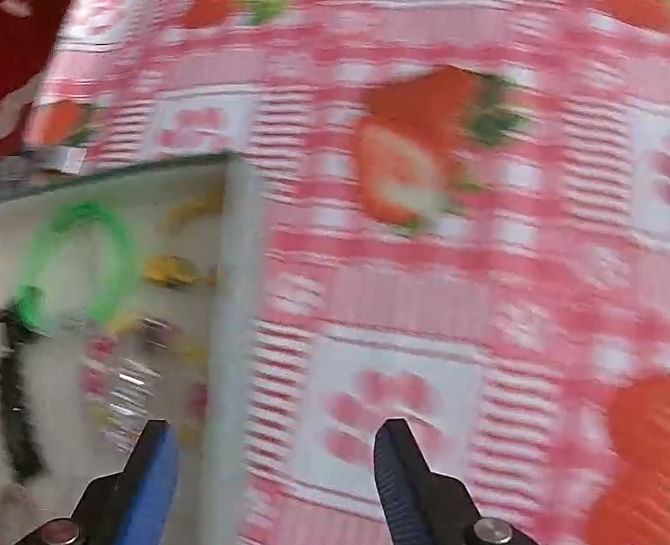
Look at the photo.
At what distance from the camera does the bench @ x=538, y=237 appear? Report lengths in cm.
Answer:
19.9
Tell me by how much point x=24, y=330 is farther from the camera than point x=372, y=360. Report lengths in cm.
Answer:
4.3
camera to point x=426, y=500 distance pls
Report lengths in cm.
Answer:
8.5
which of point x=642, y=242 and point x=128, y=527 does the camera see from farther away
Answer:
point x=642, y=242
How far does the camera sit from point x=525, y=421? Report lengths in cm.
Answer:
18.1
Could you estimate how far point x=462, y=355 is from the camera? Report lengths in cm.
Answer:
19.5
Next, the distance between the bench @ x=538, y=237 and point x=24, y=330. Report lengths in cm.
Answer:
26.5
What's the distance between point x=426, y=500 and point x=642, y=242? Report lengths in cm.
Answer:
15.9
